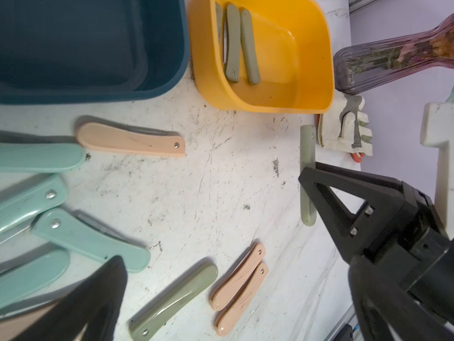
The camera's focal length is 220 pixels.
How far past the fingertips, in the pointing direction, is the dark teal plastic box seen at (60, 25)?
Approximately 143 millimeters.
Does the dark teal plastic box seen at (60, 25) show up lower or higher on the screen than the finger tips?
Higher.
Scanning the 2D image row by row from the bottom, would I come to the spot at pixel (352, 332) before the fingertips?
Yes.
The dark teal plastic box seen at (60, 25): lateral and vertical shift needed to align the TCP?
Left: 150 millimeters, then up: 86 millimeters.
